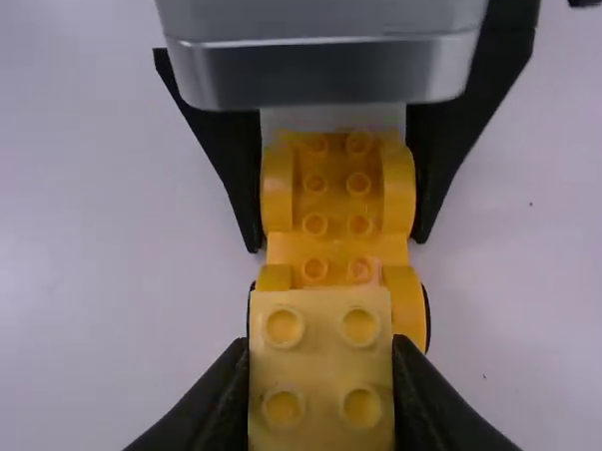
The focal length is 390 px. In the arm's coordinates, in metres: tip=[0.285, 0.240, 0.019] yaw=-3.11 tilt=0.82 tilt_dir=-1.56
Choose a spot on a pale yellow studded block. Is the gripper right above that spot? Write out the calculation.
Pale yellow studded block: at (319, 371)
Going straight down, the gripper lands at: (323, 359)
Gap right in the image ≈ -0.001 m
Gap up in the image ≈ -0.002 m
Image right, in the arm's axes = (cos(yaw), sin(yaw)) = (cos(-3.11), sin(-3.11)) = (-1.000, -0.032)
Image up, in the arm's axes = (-sin(yaw), cos(yaw)) = (0.032, -1.000)
Move = gap right × image right + gap up × image up = -0.001 × (-1.000, -0.032) + (-0.002) × (0.032, -1.000) = (0.001, 0.002) m
Target = tip + move = (0.285, 0.240) + (0.001, 0.002) = (0.286, 0.242) m
Length of the move = √(0.001² + 0.002²) = 0.002 m
Lined up (within 0.02 m)? 0.002 < 0.02, so yes
